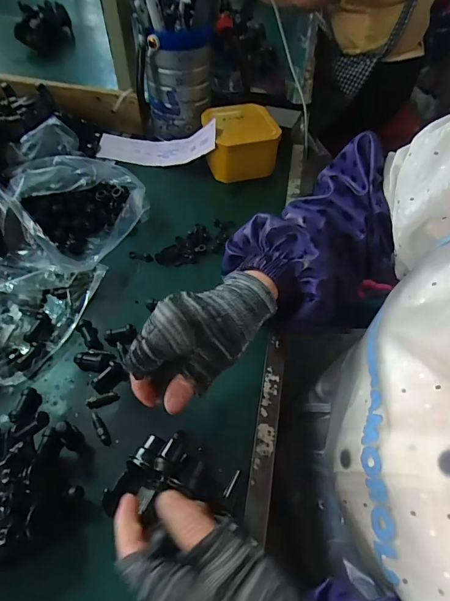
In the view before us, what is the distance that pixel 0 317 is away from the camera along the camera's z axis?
1.279ft

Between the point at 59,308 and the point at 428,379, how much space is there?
36.7cm

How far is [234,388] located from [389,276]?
19.0 centimetres

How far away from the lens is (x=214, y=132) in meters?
0.51

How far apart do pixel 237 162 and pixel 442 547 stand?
0.48 meters

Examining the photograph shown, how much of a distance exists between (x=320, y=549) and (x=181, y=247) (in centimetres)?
35.6

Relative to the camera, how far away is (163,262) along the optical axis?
45.6 cm

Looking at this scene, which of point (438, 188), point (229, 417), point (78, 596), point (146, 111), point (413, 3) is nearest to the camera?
point (438, 188)

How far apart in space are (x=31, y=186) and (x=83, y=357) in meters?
0.20

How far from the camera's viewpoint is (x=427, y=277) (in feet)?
0.81

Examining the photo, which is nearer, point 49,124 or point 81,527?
point 81,527

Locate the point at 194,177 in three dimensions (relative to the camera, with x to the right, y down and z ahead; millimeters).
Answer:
(-44, -180, 540)

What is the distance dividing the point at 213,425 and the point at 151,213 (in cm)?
29.2

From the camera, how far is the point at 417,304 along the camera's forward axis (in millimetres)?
244

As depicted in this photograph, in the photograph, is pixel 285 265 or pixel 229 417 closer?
pixel 285 265

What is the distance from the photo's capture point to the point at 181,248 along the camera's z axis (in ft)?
1.53

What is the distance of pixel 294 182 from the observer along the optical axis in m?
0.56

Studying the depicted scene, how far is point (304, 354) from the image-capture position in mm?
465

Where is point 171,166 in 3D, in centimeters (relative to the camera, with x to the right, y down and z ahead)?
(-8.1, -20.3, 55.8)

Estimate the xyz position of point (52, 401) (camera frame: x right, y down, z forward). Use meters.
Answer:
(-0.168, 0.098, 0.357)

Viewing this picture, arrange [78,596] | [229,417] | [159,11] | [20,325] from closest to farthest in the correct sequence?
[78,596] → [229,417] → [20,325] → [159,11]

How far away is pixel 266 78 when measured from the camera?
0.81m

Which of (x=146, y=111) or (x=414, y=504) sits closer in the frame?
(x=414, y=504)
